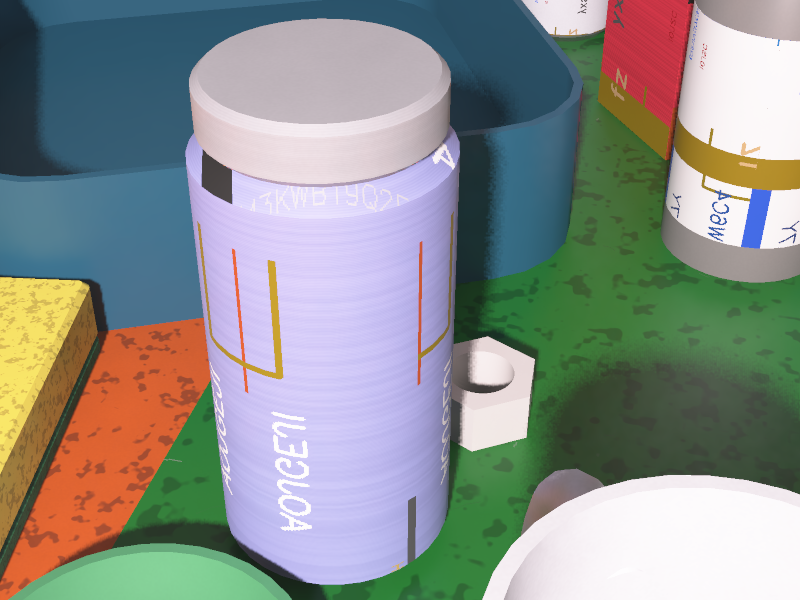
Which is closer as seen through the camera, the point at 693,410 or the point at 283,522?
the point at 283,522

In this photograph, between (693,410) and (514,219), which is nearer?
(693,410)

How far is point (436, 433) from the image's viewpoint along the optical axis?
315 millimetres

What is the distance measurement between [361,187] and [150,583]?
0.420 ft

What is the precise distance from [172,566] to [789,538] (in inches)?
6.84

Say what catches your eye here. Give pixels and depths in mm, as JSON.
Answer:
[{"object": "jar", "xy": [328, 290], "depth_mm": 270}]

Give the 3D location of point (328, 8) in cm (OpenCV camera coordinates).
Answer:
(-3.8, -15.6, 65.3)

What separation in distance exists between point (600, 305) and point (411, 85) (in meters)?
0.193

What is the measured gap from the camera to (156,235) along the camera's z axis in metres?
0.409

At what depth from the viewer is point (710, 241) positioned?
1.468 feet

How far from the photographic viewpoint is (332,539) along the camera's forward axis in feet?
1.036

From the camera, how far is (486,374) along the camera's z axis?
0.395 metres

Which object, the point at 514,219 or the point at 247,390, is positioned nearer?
the point at 247,390

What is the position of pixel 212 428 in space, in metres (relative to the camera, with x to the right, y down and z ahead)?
(-0.059, 0.041, 0.385)

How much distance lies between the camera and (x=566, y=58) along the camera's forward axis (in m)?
0.465

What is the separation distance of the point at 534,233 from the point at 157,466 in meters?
0.164

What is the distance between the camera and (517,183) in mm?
432

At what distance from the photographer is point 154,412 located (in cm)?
39.2
